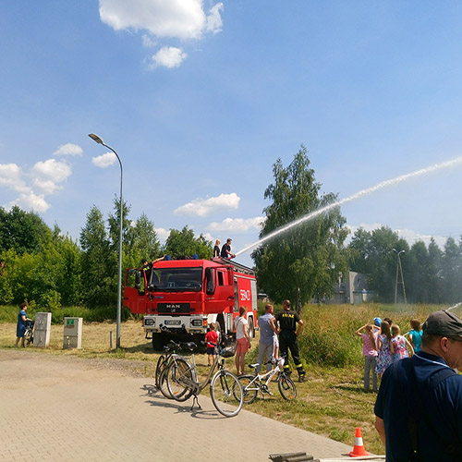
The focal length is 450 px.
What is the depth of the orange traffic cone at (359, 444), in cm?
561.7
